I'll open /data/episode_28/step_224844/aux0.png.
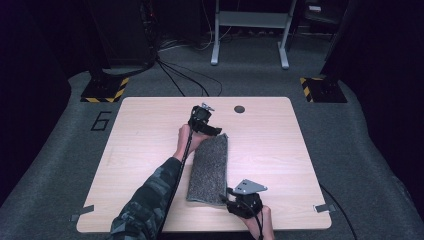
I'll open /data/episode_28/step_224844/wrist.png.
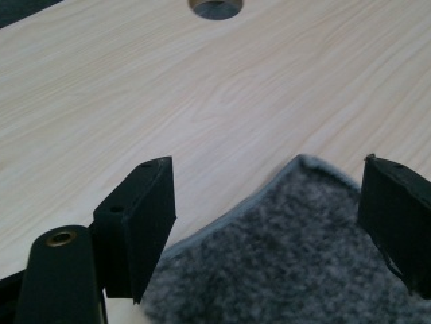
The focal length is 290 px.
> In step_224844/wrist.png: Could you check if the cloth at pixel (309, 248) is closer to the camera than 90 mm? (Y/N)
N
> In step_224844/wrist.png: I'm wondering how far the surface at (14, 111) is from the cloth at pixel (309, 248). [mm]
~220 mm
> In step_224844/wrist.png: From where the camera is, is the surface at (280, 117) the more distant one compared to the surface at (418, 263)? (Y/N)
Y
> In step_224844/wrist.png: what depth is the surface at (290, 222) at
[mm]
~176 mm
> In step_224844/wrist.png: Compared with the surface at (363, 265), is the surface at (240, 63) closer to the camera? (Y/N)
N
